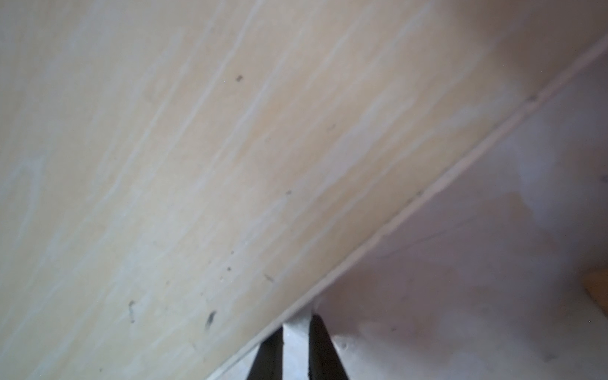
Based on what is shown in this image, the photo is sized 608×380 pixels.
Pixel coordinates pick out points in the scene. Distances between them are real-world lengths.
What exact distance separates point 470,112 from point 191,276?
0.108 metres

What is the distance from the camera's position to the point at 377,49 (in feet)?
0.235

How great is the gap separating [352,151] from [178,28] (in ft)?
0.219

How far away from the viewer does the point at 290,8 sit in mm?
72

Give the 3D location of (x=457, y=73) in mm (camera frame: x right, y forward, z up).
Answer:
(43, 73, 31)

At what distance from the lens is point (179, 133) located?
3.31 inches

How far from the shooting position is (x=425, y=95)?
0.242 feet

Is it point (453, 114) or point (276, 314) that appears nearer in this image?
point (453, 114)

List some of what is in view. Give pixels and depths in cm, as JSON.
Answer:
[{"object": "board", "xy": [163, 145], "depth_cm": 8.6}]

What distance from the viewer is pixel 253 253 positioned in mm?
89

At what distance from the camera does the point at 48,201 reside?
99 mm

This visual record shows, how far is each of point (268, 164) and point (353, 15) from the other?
4.7 cm

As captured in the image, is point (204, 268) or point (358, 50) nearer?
point (358, 50)

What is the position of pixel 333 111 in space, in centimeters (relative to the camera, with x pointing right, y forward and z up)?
(0.9, 7.6, 2.2)

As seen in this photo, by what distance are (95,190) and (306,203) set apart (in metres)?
0.084

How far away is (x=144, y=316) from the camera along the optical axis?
0.334ft

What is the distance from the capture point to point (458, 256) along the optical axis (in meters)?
0.088
